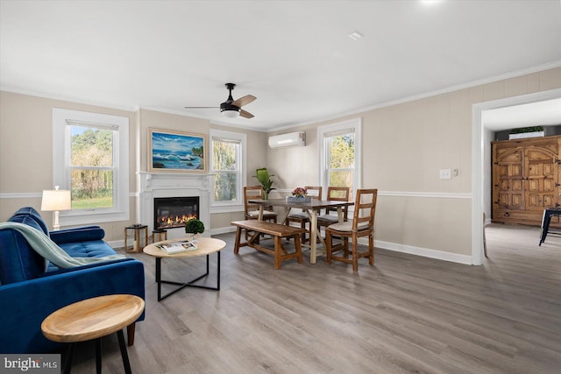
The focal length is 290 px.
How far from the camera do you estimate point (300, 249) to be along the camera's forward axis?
3.89 meters

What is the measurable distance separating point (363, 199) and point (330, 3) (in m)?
3.34

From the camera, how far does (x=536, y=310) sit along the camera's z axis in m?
2.48

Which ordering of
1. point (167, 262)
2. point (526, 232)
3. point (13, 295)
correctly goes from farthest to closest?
point (526, 232) > point (167, 262) > point (13, 295)

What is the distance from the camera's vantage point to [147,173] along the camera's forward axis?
490 cm

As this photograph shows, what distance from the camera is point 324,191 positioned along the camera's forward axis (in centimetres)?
584

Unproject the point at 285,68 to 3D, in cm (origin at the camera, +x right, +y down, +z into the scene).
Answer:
(6, -139, 334)

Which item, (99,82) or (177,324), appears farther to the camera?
(99,82)

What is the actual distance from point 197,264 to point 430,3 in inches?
146

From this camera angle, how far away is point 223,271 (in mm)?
3570

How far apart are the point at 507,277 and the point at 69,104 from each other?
6.48 m

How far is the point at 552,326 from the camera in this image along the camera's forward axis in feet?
7.26

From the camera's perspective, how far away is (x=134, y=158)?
16.4 ft

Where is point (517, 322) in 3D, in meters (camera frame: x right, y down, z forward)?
(1.88, 1.08, 2.26)

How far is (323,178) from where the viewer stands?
580 centimetres

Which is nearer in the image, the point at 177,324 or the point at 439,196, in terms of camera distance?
the point at 177,324

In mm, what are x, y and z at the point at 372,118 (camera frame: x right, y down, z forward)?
(1597, -1181, 4930)

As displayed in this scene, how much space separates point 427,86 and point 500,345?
3229 mm

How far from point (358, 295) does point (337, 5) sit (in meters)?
2.55

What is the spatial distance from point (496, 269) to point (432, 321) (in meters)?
2.07

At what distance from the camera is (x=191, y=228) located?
2971 millimetres

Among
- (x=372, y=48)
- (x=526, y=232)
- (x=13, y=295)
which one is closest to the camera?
(x=13, y=295)
